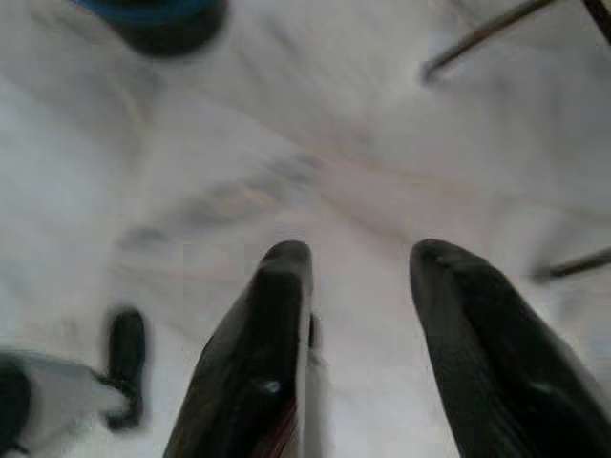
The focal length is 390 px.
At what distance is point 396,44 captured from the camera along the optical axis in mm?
736

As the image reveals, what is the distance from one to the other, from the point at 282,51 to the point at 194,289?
0.458 metres

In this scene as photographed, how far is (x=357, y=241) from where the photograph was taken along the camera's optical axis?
66.5cm

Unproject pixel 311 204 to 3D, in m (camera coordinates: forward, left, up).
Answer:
(0.668, -0.013, 0.033)

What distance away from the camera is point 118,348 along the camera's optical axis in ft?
1.877

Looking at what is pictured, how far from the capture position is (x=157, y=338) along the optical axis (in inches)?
25.27

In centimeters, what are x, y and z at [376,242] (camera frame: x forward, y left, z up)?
(66.7, -12.5, -3.3)

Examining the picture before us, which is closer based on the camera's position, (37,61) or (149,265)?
(149,265)

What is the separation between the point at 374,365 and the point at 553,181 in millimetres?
550

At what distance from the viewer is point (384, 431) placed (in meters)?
0.631

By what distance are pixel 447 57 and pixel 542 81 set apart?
23.5 centimetres

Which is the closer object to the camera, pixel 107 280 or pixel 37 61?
pixel 107 280

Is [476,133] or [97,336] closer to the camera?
[97,336]

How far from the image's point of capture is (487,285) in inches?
2.75

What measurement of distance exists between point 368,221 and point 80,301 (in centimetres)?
50.4

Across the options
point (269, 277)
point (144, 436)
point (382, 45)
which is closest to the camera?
point (269, 277)

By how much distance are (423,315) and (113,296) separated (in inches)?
26.13

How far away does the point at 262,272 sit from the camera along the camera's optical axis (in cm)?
7.2

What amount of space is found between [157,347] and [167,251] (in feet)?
0.525

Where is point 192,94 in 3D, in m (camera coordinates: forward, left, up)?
(0.734, 0.212, 0.245)

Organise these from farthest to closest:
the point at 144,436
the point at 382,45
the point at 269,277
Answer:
the point at 382,45
the point at 144,436
the point at 269,277

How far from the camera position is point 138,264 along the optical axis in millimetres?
649

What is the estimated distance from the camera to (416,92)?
73.1 cm
